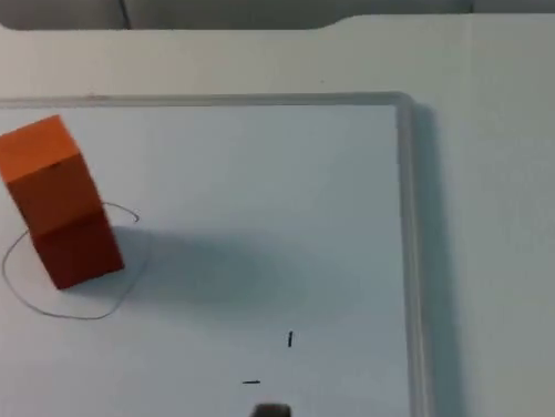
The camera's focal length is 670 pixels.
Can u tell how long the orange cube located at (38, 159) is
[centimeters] Probably 11.2cm.
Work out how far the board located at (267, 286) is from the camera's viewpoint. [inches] Around 19.1in.
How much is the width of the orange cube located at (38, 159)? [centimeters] I'd say 4.8cm.
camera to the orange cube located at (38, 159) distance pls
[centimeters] Looks like 42.5cm.
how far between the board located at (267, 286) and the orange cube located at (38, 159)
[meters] Around 0.171m, point to point.
